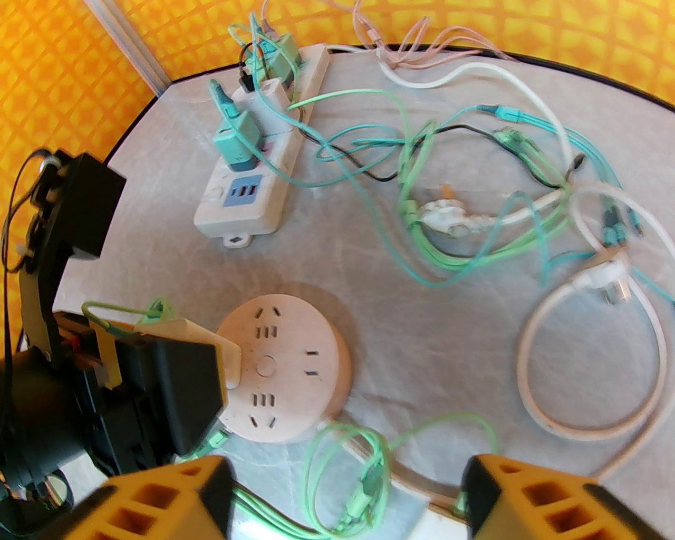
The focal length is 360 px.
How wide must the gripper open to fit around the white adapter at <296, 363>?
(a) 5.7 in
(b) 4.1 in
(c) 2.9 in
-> c
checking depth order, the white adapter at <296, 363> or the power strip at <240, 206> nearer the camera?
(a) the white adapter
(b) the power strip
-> a
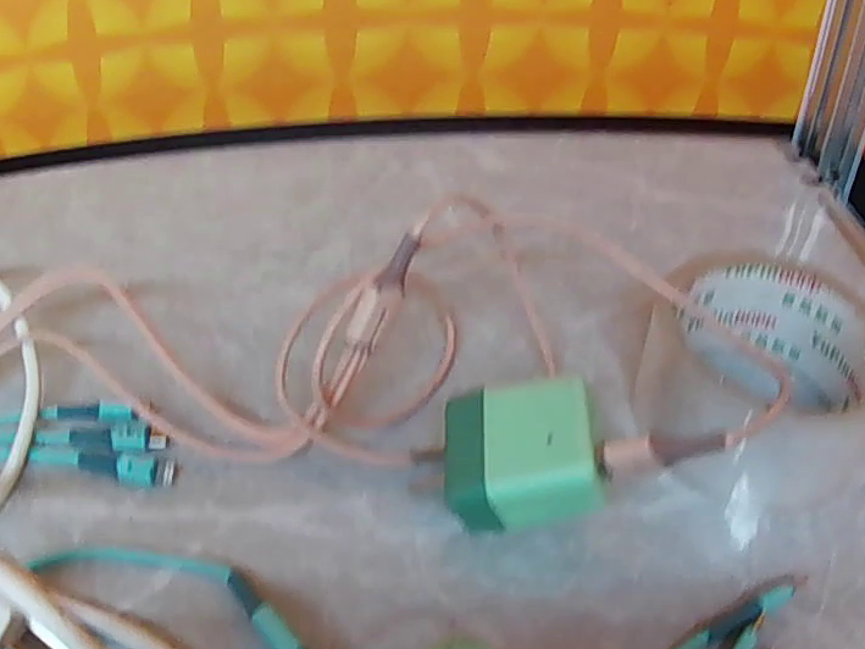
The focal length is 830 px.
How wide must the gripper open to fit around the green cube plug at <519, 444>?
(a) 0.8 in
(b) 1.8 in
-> b
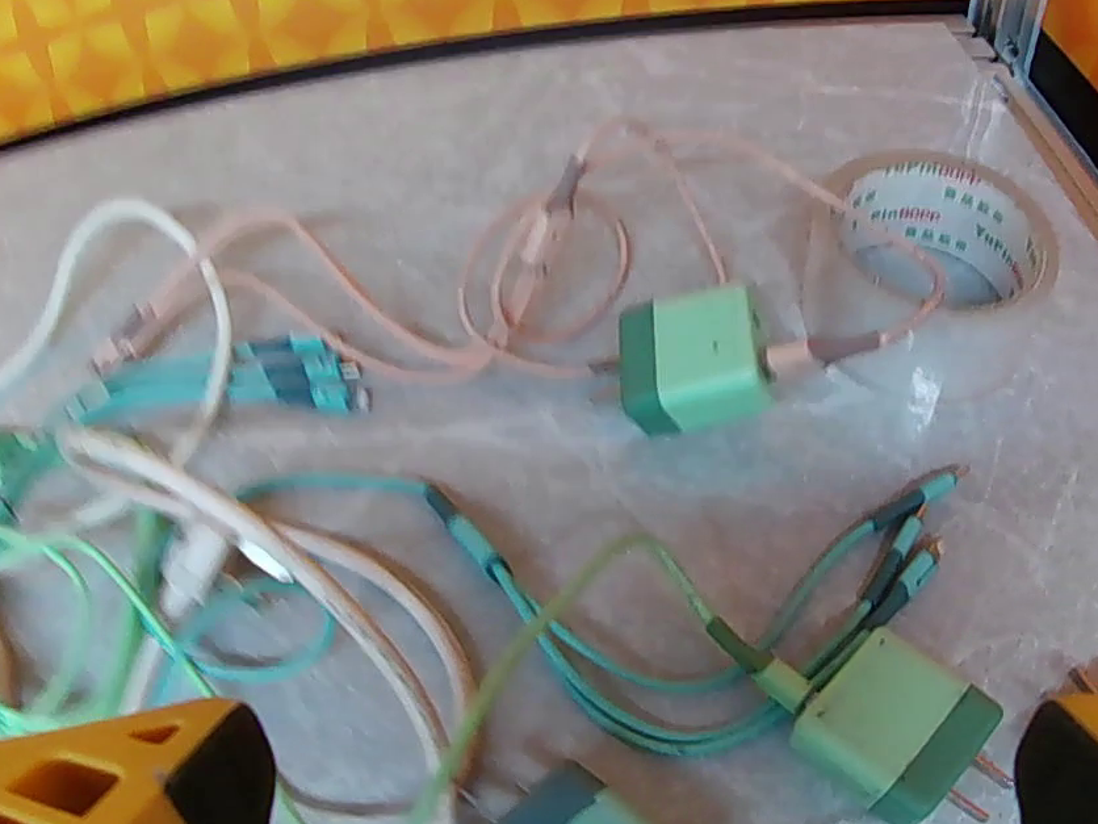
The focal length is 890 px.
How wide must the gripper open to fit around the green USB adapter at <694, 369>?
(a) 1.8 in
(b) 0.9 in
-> a
